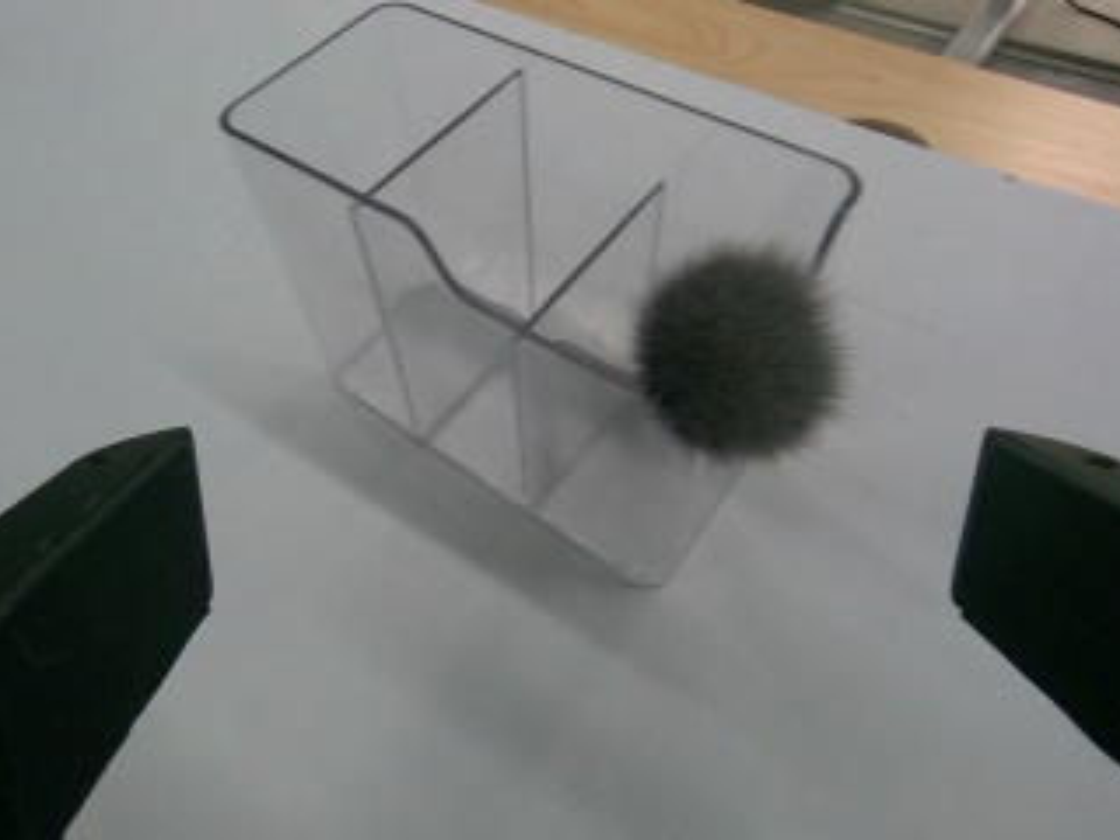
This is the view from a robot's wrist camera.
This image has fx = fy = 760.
true distance the grey fur ball located at (736,334) to the organiser located at (484,183):
0.12 meters
